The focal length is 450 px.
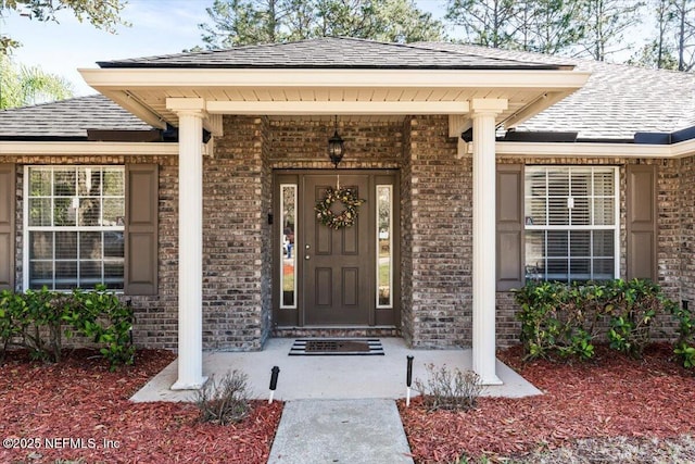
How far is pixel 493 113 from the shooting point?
420cm

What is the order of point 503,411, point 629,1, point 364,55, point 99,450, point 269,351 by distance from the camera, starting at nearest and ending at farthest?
point 99,450
point 503,411
point 364,55
point 269,351
point 629,1

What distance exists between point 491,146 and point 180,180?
2.87 metres

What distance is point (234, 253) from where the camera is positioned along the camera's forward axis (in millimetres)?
5480

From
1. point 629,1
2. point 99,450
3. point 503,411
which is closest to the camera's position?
point 99,450

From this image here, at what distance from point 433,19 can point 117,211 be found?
1454cm

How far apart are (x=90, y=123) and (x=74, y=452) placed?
13.7 ft

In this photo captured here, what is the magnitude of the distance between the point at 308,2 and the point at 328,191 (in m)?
12.1

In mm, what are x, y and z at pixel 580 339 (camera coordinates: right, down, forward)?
(2391, 1104, 4641)

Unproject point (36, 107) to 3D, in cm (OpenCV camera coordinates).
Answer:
(-436, -175, 634)

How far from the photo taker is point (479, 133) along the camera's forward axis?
13.9 feet

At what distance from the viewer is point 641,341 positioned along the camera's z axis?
16.4 ft

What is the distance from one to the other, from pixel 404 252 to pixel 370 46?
101 inches

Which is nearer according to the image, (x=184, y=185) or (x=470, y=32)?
(x=184, y=185)

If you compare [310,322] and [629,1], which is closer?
[310,322]

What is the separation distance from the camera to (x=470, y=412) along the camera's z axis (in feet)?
11.8

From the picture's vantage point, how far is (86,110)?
247 inches

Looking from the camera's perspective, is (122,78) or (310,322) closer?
(122,78)

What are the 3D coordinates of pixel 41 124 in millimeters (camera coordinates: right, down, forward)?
(-3820, -1343, 5648)

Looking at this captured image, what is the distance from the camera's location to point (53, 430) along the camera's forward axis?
11.0ft

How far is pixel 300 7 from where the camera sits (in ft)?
51.5

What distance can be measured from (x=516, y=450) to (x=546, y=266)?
3.21 meters

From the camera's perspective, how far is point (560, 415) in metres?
3.58
